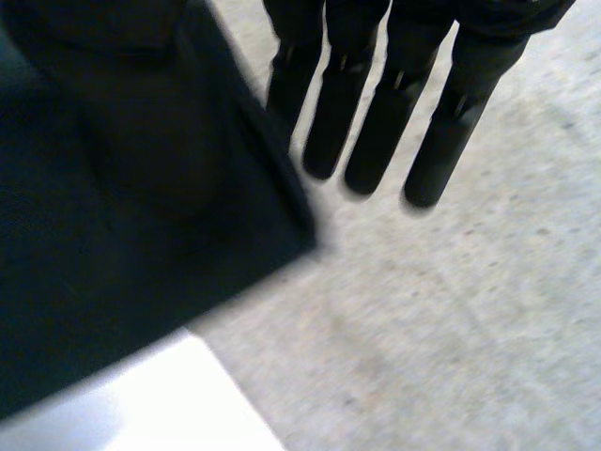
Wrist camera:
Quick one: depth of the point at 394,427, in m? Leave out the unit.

0.478

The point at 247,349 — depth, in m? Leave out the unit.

0.496

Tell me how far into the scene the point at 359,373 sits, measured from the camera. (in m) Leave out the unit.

0.486

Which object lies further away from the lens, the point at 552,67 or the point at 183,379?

point at 552,67

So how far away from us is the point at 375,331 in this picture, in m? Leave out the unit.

0.488

